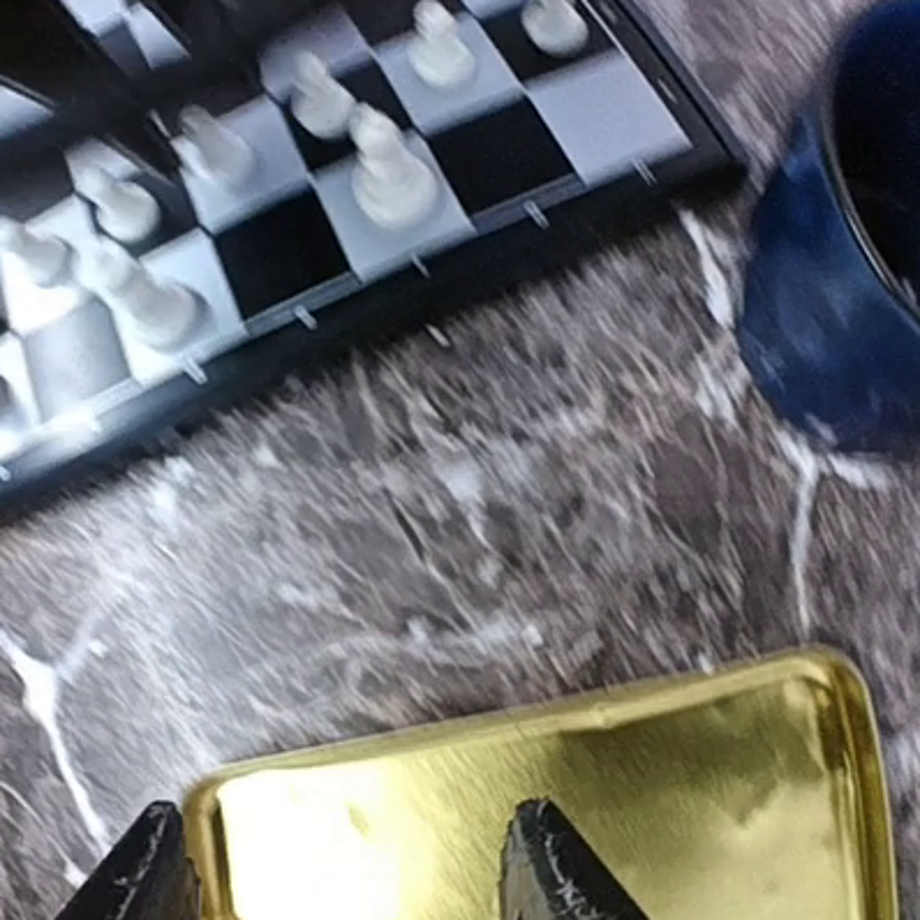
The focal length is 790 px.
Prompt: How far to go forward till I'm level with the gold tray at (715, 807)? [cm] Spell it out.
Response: Five centimetres.

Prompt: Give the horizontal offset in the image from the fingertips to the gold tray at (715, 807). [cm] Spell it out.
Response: Right: nine centimetres.

